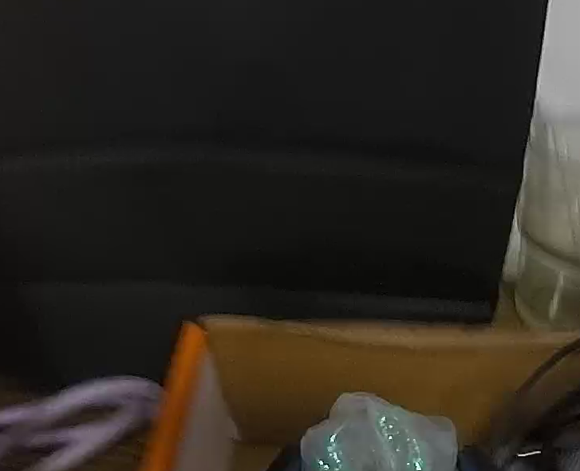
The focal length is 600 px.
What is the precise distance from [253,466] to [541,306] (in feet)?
0.57

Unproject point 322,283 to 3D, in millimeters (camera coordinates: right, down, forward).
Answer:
(13, 20, 243)

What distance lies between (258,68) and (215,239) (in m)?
0.07

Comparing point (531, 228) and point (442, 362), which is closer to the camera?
point (442, 362)

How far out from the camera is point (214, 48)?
0.20 meters

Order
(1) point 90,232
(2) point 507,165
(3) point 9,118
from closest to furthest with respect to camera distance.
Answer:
1. (2) point 507,165
2. (3) point 9,118
3. (1) point 90,232

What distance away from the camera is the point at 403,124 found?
0.20 meters

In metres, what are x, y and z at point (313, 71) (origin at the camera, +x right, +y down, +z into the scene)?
(0.007, -0.056, 0.198)

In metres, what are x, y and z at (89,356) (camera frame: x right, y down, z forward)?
(-0.100, 0.056, 0.277)

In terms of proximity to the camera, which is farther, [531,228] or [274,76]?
[531,228]

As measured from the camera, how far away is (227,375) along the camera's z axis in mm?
233

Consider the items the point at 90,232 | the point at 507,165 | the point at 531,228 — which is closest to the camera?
the point at 507,165

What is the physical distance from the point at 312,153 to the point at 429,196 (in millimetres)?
45

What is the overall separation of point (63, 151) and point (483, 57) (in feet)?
0.53

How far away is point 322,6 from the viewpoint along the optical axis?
186mm

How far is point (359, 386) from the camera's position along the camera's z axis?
23.0cm

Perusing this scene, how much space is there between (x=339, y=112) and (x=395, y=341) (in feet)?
0.28

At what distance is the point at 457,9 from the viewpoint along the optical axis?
6.94 inches

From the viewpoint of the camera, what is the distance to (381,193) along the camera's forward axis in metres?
0.22

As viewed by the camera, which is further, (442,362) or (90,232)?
(90,232)

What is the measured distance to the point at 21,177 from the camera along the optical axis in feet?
0.77

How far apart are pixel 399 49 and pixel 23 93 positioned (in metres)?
0.14

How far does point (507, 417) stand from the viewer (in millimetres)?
229
